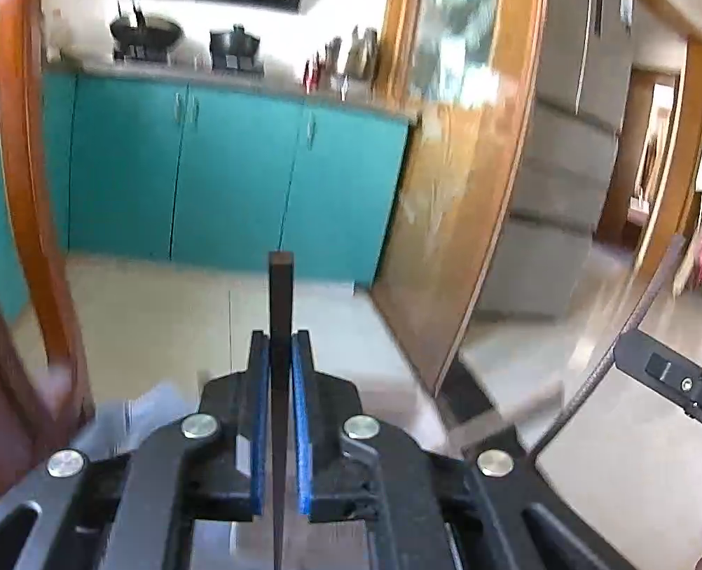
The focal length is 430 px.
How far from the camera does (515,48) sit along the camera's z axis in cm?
97.5

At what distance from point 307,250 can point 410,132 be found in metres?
0.615

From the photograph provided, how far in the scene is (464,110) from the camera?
4.098ft

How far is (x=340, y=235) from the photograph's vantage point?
1674mm

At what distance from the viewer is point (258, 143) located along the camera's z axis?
142.2cm

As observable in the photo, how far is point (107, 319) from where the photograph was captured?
1184mm

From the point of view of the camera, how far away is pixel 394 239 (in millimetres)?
1690

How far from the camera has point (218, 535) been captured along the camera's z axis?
317mm

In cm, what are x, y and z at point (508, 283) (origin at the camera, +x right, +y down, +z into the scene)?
(69.5, 0.5, 180.3)

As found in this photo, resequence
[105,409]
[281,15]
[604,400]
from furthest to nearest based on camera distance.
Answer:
[281,15]
[604,400]
[105,409]

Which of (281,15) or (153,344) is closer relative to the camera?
(153,344)

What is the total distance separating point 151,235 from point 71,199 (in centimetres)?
34.0

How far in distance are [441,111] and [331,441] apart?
1487 millimetres

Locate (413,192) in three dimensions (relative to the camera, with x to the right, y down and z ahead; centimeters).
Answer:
(23.5, -33.7, 156.2)

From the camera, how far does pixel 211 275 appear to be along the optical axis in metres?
1.627

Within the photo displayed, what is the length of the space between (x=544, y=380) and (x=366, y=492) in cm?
167.5

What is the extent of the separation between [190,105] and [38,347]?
93.2cm

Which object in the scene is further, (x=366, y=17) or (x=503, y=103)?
(x=366, y=17)

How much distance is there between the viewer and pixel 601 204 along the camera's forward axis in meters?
1.771

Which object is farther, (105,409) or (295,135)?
(295,135)

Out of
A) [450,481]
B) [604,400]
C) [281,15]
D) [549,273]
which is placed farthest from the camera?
[549,273]

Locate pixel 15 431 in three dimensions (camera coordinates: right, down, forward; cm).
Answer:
(-21.2, 10.6, 20.7)

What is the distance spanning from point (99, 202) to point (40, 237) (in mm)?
1298
